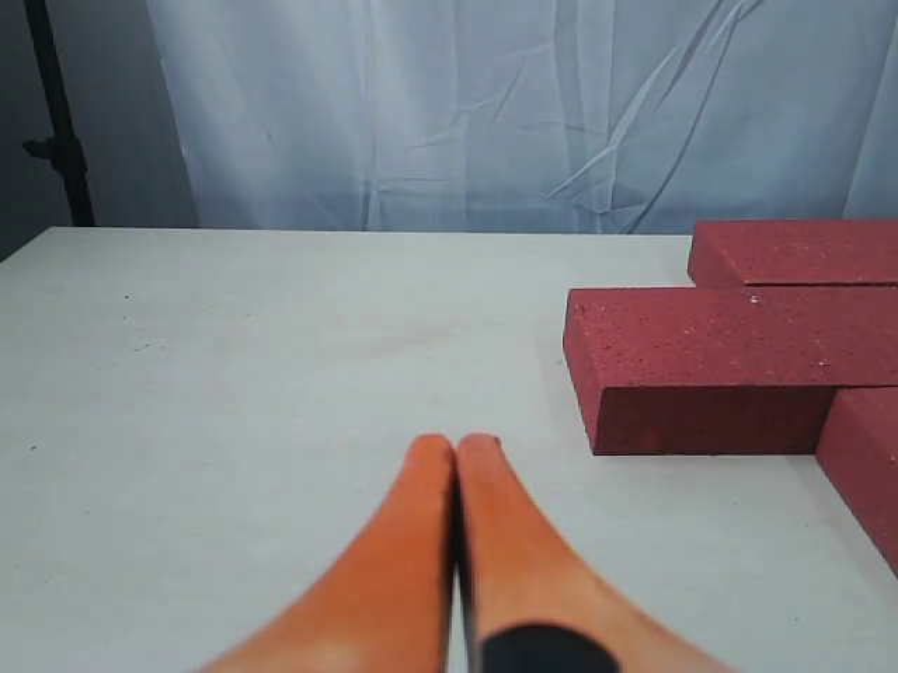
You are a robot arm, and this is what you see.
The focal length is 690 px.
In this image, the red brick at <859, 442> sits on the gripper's right.
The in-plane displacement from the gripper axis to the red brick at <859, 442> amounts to 21.3 centimeters to the right and 12.3 centimeters down.
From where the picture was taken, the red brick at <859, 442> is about 36.4 centimeters away.
